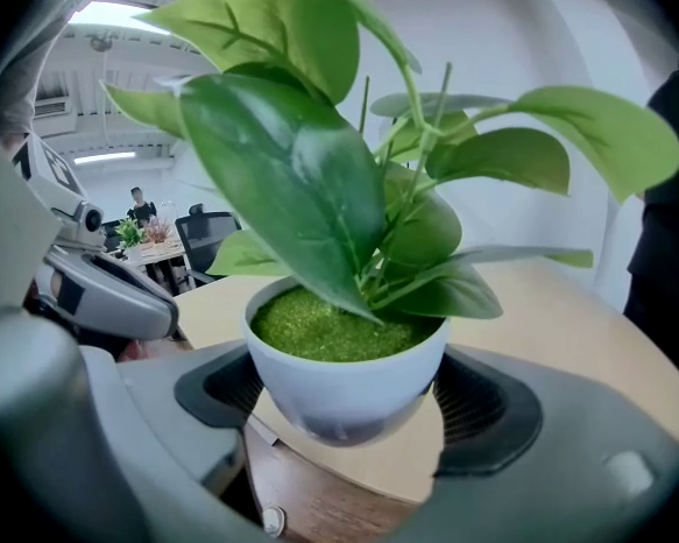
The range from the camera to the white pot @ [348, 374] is 1.7 inches.
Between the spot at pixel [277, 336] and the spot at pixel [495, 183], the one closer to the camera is the spot at pixel [277, 336].
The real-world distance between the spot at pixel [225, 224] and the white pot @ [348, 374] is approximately 53.3 inches.
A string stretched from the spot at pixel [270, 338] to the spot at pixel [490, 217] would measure 39.9 inches.
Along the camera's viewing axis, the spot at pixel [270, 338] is 2.5 inches out.
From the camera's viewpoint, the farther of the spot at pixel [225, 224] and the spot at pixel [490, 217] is the spot at pixel [225, 224].
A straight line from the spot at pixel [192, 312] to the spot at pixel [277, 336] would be 13.7 inches long.
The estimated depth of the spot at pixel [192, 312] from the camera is 11.3 inches.
